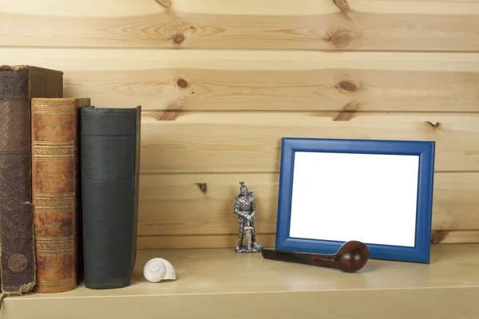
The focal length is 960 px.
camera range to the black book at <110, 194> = 103.7 cm.
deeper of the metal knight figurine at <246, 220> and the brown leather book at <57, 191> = The metal knight figurine.
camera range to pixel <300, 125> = 122.2 cm.
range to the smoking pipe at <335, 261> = 111.0 cm.
